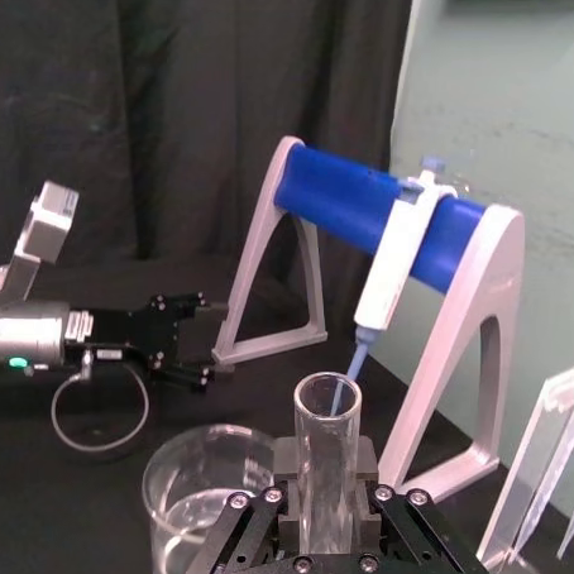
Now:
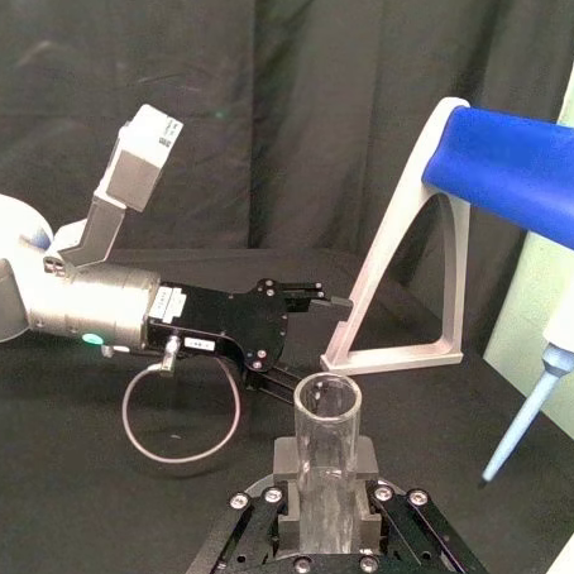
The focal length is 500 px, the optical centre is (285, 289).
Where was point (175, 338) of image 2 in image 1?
[88, 352]
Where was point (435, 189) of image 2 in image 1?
[284, 210]
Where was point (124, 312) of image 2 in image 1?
[43, 338]
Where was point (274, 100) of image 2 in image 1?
[148, 126]
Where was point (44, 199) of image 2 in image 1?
out of view
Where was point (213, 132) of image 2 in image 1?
[93, 159]
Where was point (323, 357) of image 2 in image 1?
[213, 350]
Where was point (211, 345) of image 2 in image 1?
[119, 354]
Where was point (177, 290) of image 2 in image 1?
[85, 313]
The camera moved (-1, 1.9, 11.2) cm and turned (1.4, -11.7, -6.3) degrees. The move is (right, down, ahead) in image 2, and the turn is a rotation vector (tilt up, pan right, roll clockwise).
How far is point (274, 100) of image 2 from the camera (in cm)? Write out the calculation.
Match in image 1: (148, 126)
Lens distortion: small
Without the rotation = (148, 126) rotated by (-1.4, 11.7, 6.3) degrees = (271, 136)
Shift in y = 136 - 100 = 36 px
Pixels from centre = 136 - 289 = -153 px
Depth = (focal length · move down - pixels from centre · move ahead) / shift = (500 · 1.9 - (-153) · 11.2) / 36 = (950 - (-1713.6)) / 36 = 2663.6 / 36 = 74.0 cm
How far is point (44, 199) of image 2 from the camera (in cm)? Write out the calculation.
Match in image 1: out of view, so can't triangulate
Depth by eye ≈ 72.5 cm
